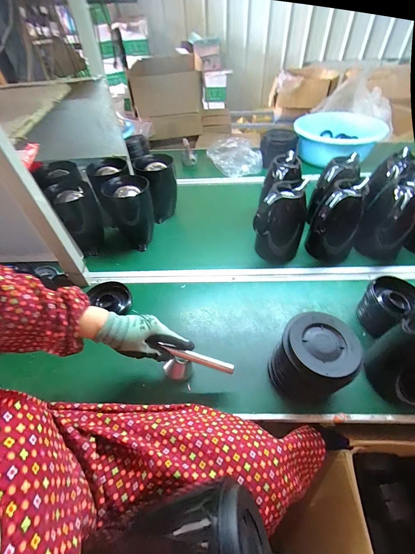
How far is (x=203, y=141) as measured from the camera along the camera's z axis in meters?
1.781

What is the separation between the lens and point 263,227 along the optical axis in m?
0.666

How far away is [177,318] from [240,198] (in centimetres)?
60.5

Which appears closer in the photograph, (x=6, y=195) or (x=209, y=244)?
(x=6, y=195)

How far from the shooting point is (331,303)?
0.611m

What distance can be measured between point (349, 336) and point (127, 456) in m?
0.380

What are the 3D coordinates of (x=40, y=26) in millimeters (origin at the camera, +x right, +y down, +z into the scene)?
(-844, -1266, 1232)

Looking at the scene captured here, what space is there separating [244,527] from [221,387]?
257 mm

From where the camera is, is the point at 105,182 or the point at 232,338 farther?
the point at 105,182

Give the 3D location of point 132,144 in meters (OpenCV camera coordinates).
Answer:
(-0.319, -0.565, 1.038)

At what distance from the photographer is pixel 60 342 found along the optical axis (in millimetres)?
378

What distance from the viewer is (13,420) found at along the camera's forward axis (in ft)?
0.702

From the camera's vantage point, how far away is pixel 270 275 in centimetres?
67.9

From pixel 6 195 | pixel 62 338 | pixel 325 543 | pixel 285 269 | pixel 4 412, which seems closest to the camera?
pixel 4 412

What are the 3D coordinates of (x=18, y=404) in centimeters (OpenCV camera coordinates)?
(-17.7, 11.9, 22.9)

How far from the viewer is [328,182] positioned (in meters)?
0.701

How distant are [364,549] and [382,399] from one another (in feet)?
0.737

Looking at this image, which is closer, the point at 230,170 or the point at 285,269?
the point at 285,269

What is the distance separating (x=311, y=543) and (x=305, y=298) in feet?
1.505

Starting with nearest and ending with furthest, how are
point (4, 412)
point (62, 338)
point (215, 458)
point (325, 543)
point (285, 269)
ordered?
point (4, 412) < point (215, 458) < point (62, 338) < point (325, 543) < point (285, 269)

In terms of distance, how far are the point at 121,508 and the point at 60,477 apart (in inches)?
4.23

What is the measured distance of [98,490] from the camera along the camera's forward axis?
29.4 cm

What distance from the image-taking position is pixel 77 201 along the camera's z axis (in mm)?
653
